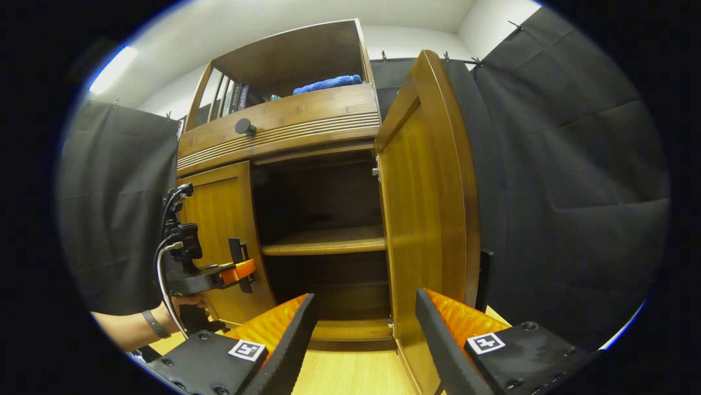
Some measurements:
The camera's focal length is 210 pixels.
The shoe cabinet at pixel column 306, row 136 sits 42.0 centimeters from the camera.
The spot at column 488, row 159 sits 86.7 centimeters from the camera.
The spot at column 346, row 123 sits 41.2 centimeters from the camera.
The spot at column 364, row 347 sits 47.6 centimeters from the camera.
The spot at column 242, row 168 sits 44.1 centimeters from the camera.
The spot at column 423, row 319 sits 10.5 centimeters from the camera.
